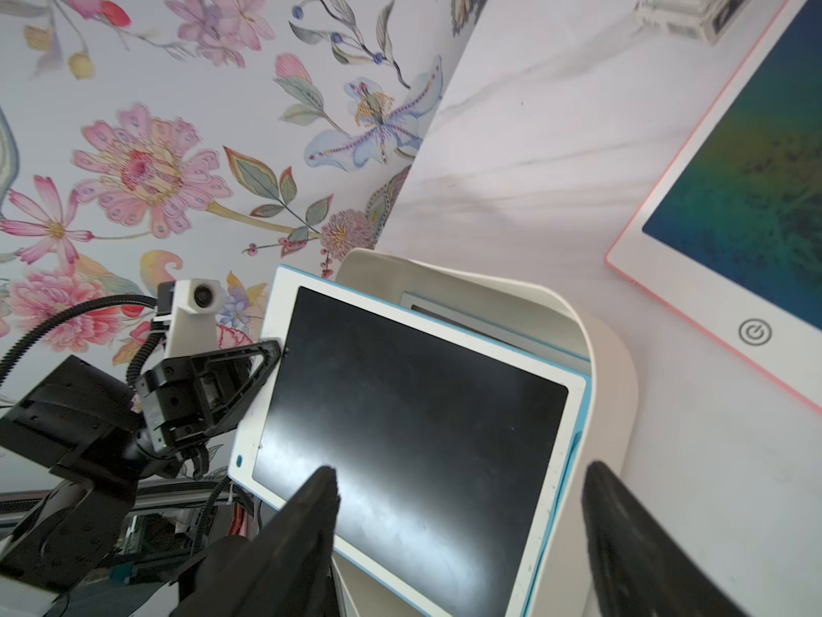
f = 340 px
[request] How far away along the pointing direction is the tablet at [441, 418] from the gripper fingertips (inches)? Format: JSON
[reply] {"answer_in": 4.4}
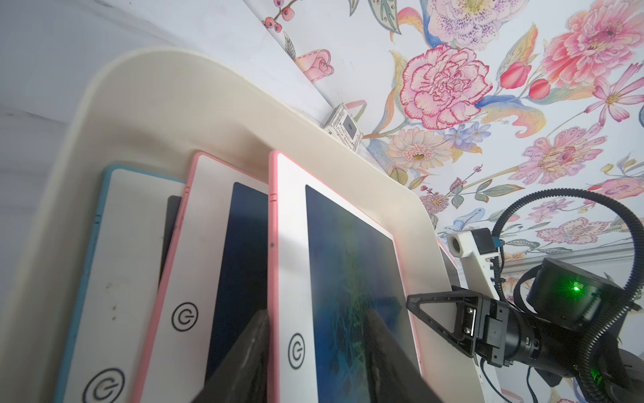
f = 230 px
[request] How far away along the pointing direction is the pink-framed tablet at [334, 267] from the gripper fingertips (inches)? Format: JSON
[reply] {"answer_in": 2.0}
